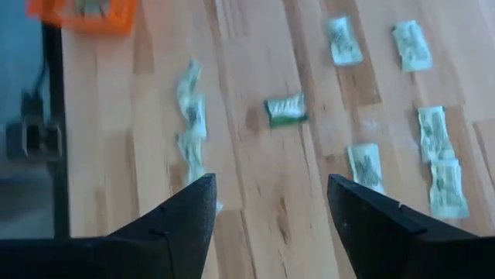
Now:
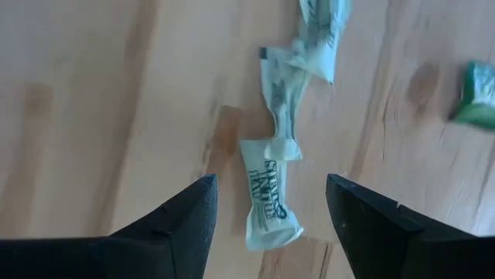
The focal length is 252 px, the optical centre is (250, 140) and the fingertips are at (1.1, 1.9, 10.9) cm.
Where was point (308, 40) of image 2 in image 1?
[190, 126]
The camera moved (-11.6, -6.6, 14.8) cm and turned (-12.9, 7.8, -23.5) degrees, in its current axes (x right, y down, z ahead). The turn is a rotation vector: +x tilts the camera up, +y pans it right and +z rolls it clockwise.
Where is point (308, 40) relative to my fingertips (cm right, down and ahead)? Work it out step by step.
In image 1: (190, 126)
Lens distortion: small
With the camera's turn undone = (190, 126) rotated by (12.9, -7.8, 23.5) degrees = (173, 34)
Disparity in x = 173 - 308 = -135 px
Pixels from centre = 173 - 250 = -77 px
Depth = (focal length × move right - pixels from centre × move ahead) / disparity = (252 × (-11.6) - (-77) × 14.8) / (-135) = (-2923.2 - (-1139.6)) / (-135) = -1783.6 / (-135) = 13.2 cm
Right of the camera = (x - centre x) × depth / focal length = (308 - 250) × 13.2 / 252 = 3.0 cm
Down from the camera = (y - centre y) × depth / focal length = (40 - 140) × 13.2 / 252 = -5.2 cm
Offset = (right, down, depth) - fingertips = (3.0, -5.2, 13.2) - (1.1, 1.9, 10.9) = (1.9, -7.1, 2.3) cm
Between the fingers? no
